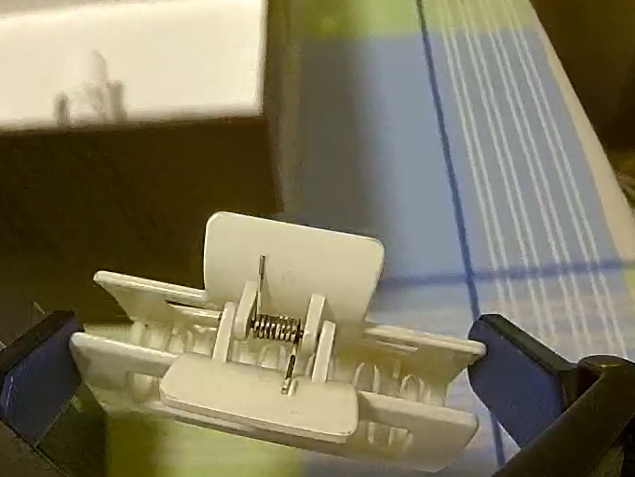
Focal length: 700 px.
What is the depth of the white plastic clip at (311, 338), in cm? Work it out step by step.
Real size ~ 6.9 cm
Endpoints: (120, 304), (466, 366)
Size in the image = sqrt((466 - 120)**2 + (366 - 304)**2) = 352 px
Distance from the camera = focal length * real size / size in the image = 700 * 6.9 / 352 = 13.7 cm
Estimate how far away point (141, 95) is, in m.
0.39
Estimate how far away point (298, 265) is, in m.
0.12
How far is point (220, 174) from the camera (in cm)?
21.7
